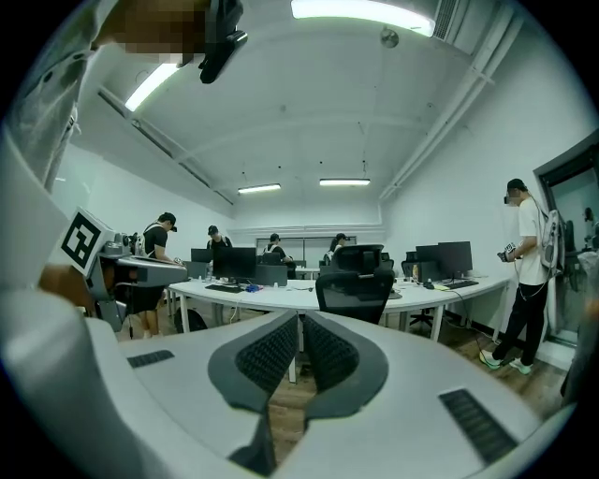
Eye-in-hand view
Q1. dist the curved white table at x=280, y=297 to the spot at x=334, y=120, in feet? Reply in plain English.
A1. Roughly 9.3 feet.

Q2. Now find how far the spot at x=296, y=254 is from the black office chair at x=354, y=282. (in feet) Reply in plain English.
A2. Around 14.1 feet.

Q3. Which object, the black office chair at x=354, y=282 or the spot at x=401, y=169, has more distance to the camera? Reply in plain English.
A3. The spot at x=401, y=169, I'd say.

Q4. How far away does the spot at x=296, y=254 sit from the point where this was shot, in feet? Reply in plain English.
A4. It's 16.4 feet away.

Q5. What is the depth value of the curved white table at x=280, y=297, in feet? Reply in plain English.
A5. Roughly 4.0 feet from the viewpoint.

